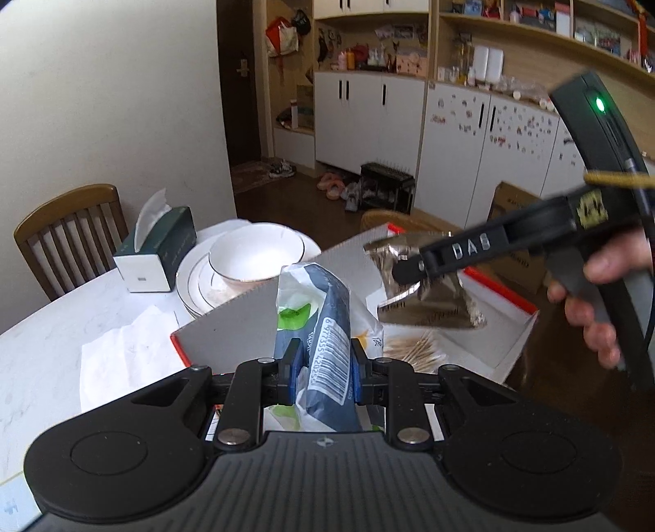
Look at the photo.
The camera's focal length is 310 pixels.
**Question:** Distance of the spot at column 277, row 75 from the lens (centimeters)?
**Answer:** ~248.8 centimeters

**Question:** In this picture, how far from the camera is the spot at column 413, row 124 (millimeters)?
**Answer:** ~1732 millimeters

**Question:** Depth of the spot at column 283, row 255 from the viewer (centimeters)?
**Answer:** ~38.3 centimeters

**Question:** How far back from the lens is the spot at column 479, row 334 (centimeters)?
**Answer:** ~31.9 centimeters

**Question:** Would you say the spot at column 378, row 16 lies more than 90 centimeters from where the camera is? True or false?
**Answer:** True

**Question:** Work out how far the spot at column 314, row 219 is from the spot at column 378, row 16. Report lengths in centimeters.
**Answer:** ~158.2 centimeters

